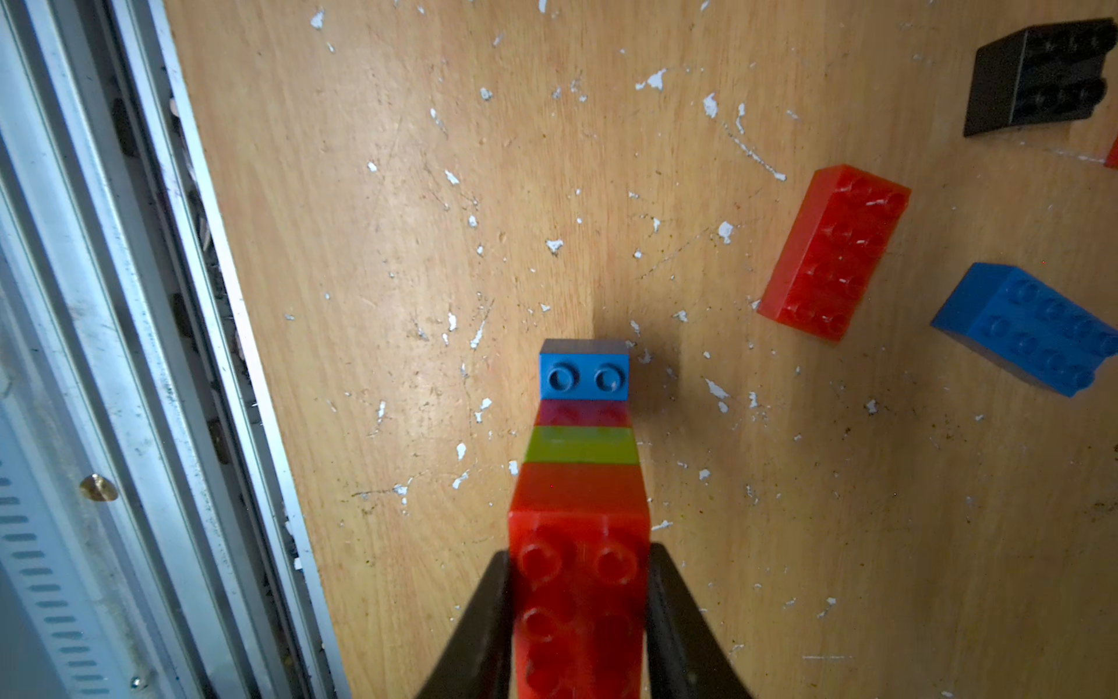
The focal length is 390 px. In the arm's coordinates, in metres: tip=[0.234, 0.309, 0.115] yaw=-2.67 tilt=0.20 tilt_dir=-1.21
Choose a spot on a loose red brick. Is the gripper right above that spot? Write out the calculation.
Loose red brick: pixel (838, 250)
Going straight down, the gripper lands at: (568, 569)
Gap right in the picture ≈ 0.113 m
Gap up in the picture ≈ 0.067 m
Picture right, in the arm's axes = (cos(yaw), sin(yaw)) = (cos(-2.67), sin(-2.67)) = (-0.891, -0.454)
Picture up, in the arm's axes = (-sin(yaw), cos(yaw)) = (0.454, -0.891)
Move = gap right × picture right + gap up × picture up = 0.113 × (-0.891, -0.454) + 0.067 × (0.454, -0.891) = (-0.070, -0.111) m
Goal = tip + move = (0.234, 0.309) + (-0.070, -0.111) = (0.164, 0.198) m
Length of the move = √((-0.070)² + (-0.111)²) = 0.131 m
Lined up (within 0.02 m)? 0.131 ≥ 0.02, so no
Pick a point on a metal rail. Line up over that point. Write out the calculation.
Metal rail: pixel (152, 363)
Going straight down, the gripper lands at: (568, 569)
Gap right in the picture ≈ -0.210 m
Gap up in the picture ≈ 0.014 m
Picture right, in the arm's axes = (cos(yaw), sin(yaw)) = (cos(-2.67), sin(-2.67)) = (-0.891, -0.454)
Picture up, in the arm's axes = (-sin(yaw), cos(yaw)) = (0.454, -0.891)
Move = gap right × picture right + gap up × picture up = -0.210 × (-0.891, -0.454) + 0.014 × (0.454, -0.891) = (0.193, 0.083) m
Goal = tip + move = (0.234, 0.309) + (0.193, 0.083) = (0.427, 0.392) m
Length of the move = √(0.193² + 0.083²) = 0.210 m
Lined up before moving (within 0.02 m)? 0.210 ≥ 0.02, so no
